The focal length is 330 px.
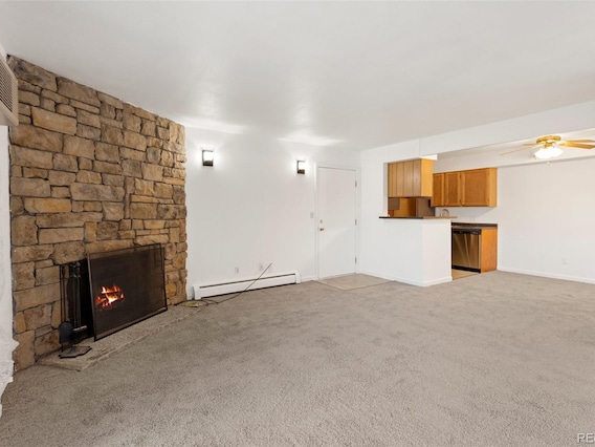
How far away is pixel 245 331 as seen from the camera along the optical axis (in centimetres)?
340

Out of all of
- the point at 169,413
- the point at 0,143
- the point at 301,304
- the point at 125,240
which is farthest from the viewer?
the point at 301,304

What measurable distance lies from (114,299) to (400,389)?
9.15ft

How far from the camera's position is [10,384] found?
242 centimetres

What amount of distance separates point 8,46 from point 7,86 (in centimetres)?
91

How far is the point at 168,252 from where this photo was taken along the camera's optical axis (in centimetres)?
422

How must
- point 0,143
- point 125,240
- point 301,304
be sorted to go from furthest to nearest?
point 301,304
point 125,240
point 0,143

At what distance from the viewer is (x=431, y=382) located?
2322 millimetres

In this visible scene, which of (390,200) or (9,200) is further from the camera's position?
(390,200)

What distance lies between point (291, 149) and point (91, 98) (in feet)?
9.61

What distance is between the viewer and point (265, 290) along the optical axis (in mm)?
5132

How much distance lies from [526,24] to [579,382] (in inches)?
96.9

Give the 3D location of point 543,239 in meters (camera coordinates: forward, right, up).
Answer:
(5.97, 4.55, -0.30)

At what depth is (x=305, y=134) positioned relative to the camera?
5054 mm

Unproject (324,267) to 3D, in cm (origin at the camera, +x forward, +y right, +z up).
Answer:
(595, 49, -78)

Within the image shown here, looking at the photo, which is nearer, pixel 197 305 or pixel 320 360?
pixel 320 360

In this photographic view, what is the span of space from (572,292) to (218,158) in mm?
5542

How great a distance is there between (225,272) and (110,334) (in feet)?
6.10

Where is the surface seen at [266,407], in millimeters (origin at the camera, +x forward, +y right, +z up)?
(2079, -190, -1146)

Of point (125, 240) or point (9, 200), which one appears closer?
point (9, 200)

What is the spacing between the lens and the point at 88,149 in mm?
3250

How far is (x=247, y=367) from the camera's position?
103 inches

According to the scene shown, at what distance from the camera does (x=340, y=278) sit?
5.95 m
